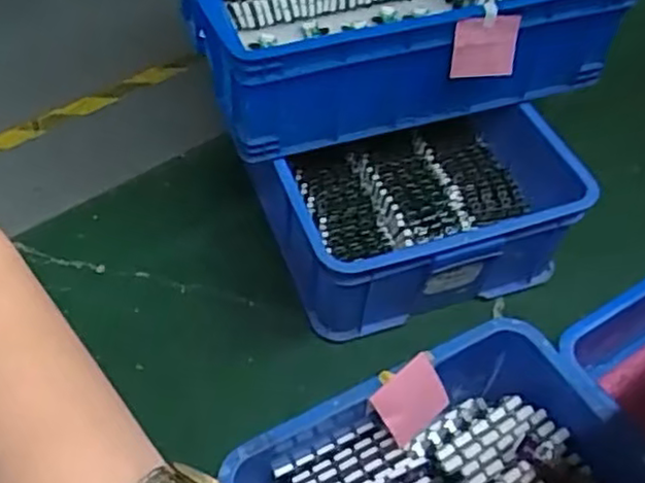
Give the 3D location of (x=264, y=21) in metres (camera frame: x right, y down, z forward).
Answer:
(-0.102, -0.388, 1.224)

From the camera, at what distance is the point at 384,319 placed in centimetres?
108.7

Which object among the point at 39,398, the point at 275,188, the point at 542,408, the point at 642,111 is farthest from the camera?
the point at 642,111

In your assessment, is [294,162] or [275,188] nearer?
[275,188]

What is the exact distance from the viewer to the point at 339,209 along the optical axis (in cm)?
112.6

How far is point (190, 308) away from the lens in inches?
44.67

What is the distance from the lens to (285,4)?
1.195 m

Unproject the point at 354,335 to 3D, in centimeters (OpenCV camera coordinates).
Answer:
(4.7, 14.0, 107.9)

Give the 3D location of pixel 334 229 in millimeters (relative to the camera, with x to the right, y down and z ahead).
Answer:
(18, -19, 1099)

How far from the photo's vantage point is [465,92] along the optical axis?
3.519 ft

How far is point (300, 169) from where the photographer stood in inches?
45.92

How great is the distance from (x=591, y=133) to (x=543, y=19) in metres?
0.667

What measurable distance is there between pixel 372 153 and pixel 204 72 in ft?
1.500

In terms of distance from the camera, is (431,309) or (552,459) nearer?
(552,459)

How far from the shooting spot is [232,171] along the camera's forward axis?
127.6 centimetres

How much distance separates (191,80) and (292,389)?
71.4cm

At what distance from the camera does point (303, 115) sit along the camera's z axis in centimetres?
101.0

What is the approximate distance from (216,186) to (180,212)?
0.081 meters

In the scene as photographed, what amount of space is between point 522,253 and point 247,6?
60.4cm

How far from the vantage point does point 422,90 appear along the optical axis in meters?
1.042

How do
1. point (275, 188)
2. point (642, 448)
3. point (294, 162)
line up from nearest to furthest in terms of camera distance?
point (642, 448), point (275, 188), point (294, 162)

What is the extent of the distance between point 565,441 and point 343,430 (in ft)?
0.837
